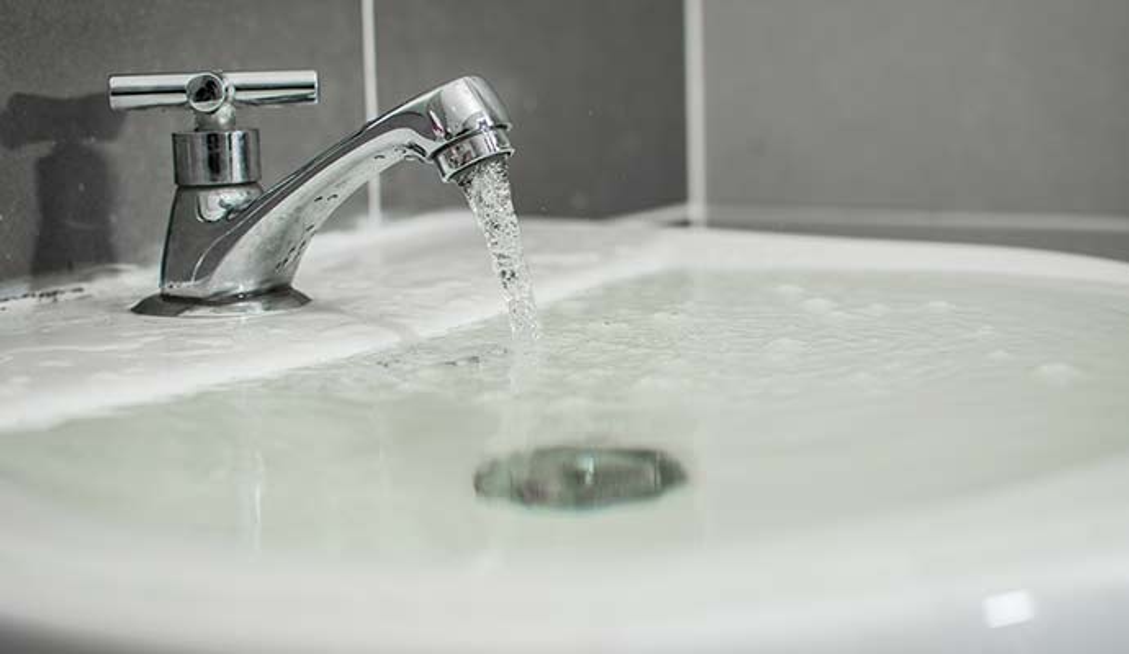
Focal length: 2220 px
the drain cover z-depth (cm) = 61.6
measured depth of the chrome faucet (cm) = 81.4
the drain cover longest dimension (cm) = 5.8
